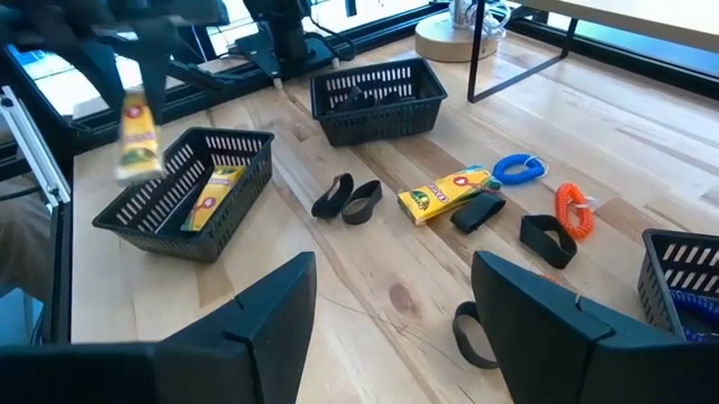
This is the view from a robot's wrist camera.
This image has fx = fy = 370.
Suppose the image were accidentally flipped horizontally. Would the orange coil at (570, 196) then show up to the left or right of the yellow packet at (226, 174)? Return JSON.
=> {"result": "left"}
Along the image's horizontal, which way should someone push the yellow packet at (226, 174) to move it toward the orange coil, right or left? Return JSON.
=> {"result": "right"}
